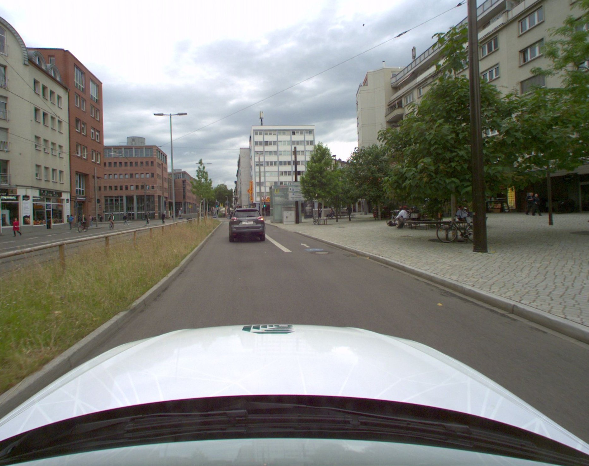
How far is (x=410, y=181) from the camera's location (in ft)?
37.2

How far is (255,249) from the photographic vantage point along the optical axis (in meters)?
12.5

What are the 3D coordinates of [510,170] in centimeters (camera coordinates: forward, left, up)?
(1203, -782, 230)

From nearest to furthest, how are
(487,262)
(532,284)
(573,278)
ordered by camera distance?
(532,284), (573,278), (487,262)

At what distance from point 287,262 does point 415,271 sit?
3479 millimetres

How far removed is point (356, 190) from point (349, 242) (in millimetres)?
19194

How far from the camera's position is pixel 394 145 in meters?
13.2

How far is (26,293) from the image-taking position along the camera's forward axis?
15.3 ft

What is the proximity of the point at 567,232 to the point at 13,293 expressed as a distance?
61.3 feet

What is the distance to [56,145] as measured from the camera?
32000 mm

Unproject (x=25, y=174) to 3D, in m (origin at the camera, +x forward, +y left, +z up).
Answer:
(26.96, 26.24, 5.53)

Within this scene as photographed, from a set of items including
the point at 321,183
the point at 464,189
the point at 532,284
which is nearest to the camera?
the point at 532,284

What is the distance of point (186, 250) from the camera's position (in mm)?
10868

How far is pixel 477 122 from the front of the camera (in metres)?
11.3

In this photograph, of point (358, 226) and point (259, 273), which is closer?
point (259, 273)

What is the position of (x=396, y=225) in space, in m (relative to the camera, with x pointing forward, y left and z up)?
(22.13, -6.92, 0.61)

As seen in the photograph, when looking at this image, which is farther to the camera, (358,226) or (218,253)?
(358,226)

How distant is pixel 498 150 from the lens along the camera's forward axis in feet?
38.0

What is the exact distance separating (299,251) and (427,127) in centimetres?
622

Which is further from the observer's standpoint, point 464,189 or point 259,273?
point 464,189

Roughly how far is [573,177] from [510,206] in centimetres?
551

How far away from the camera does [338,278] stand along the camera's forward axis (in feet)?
23.0

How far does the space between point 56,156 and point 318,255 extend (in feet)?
120
